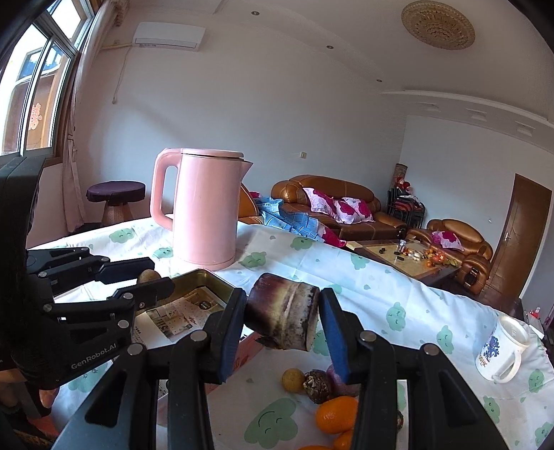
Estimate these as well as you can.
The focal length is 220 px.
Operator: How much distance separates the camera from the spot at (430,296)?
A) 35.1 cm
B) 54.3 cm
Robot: A) 35.1 cm
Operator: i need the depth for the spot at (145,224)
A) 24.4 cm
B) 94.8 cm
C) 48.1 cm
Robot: C) 48.1 cm
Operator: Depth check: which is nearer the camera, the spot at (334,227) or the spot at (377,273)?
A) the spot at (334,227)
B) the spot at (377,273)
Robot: B) the spot at (377,273)
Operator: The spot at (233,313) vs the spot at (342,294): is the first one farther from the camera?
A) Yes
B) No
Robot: B) No
